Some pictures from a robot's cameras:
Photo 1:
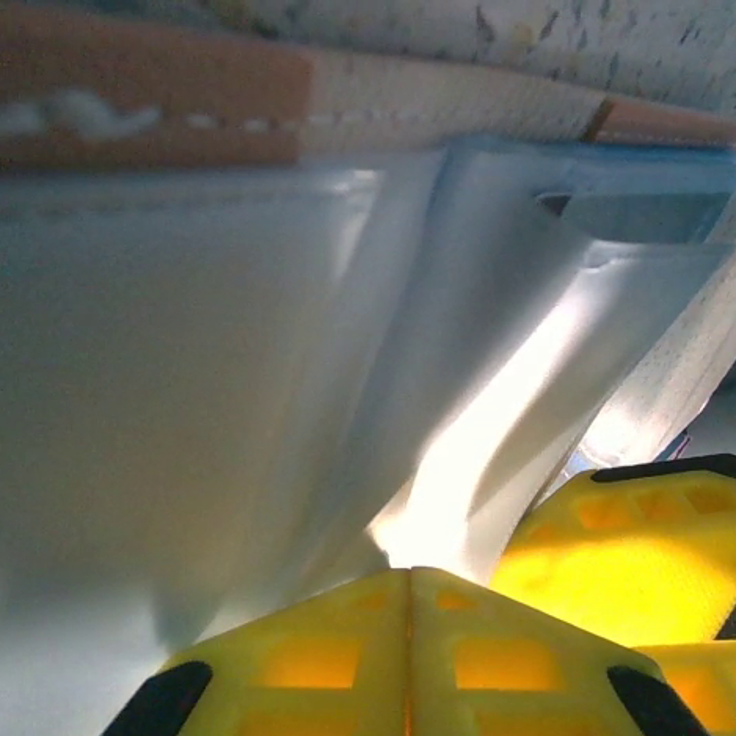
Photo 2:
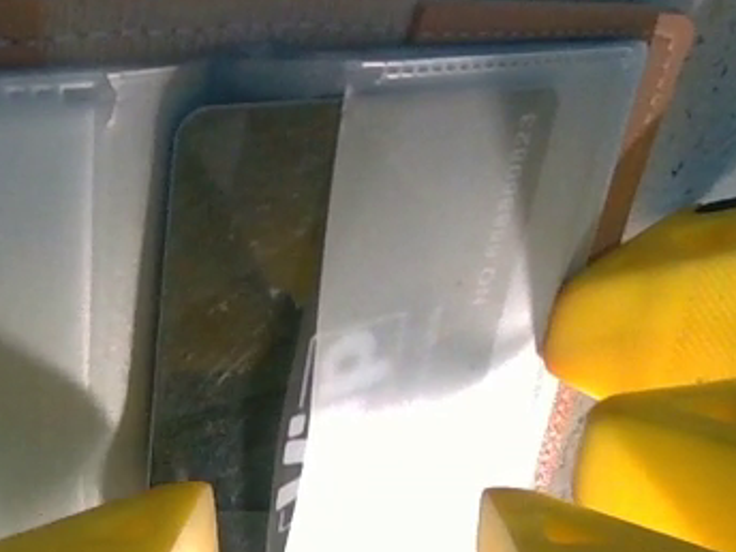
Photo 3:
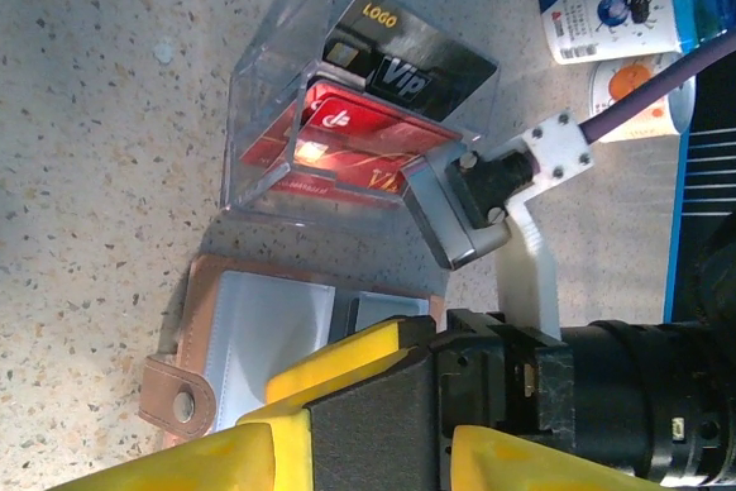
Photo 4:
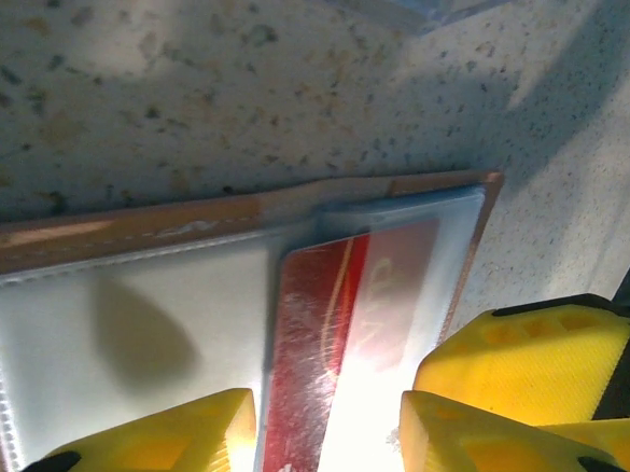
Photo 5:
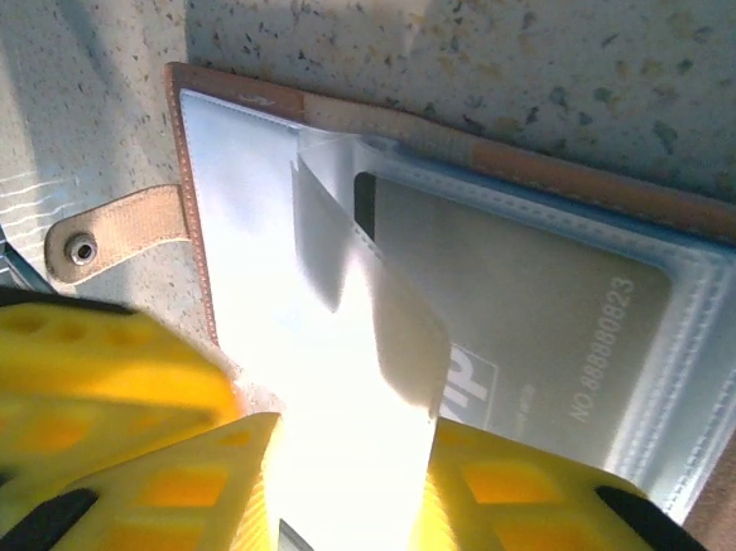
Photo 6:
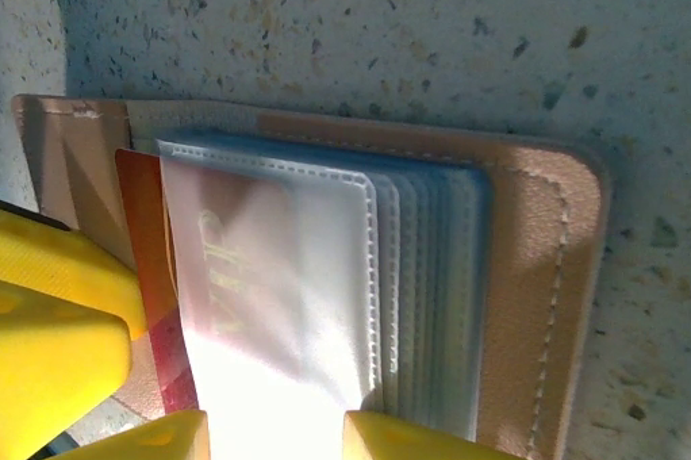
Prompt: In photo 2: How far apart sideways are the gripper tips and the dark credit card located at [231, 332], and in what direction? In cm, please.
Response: Looks like 1.3 cm left.

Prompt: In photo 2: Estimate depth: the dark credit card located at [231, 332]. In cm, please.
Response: Around 9.4 cm.

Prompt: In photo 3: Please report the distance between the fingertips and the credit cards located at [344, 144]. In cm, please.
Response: The credit cards located at [344, 144] is 14.0 cm away.

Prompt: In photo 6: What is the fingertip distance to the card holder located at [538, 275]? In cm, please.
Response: The card holder located at [538, 275] is 5.1 cm away.

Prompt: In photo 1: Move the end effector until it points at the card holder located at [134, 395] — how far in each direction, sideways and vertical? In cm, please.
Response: Roughly 2.0 cm left and 5.2 cm up.

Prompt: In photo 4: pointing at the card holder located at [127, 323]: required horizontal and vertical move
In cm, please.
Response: About 3.5 cm left and 2.9 cm up.

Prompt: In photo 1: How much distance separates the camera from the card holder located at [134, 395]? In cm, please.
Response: Its depth is about 4.4 cm.

